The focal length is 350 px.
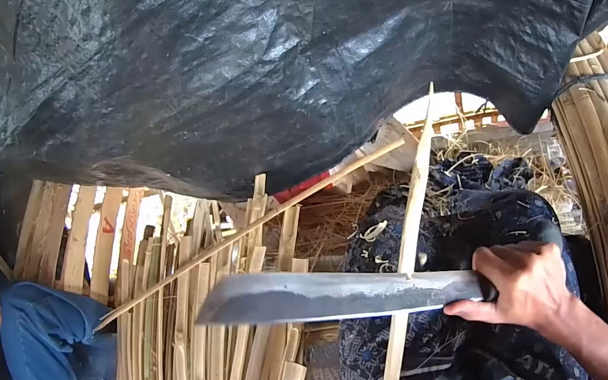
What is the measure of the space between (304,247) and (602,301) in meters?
0.936

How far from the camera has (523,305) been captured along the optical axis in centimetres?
27.8

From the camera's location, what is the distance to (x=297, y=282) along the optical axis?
28.7cm

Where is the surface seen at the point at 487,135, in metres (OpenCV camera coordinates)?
(0.636, -0.194, 1.087)

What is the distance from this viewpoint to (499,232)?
530mm

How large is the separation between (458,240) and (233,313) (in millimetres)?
466

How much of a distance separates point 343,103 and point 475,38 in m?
0.305

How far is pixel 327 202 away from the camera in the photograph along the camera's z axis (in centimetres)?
120.9

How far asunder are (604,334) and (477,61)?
59.4cm

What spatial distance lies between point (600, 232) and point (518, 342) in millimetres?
246

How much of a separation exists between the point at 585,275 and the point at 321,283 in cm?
49.0

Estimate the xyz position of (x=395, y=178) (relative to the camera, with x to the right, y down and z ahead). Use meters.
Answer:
(0.309, -0.038, 1.150)

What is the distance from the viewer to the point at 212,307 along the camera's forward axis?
276 mm

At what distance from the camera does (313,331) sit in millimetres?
638

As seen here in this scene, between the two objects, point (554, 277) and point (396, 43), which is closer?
point (554, 277)

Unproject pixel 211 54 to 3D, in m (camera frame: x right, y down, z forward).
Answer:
(-0.143, -0.197, 0.474)

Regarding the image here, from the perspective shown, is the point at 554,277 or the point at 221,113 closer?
the point at 554,277

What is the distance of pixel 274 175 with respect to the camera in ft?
2.645

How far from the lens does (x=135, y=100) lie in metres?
0.498

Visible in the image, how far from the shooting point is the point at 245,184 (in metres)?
0.797
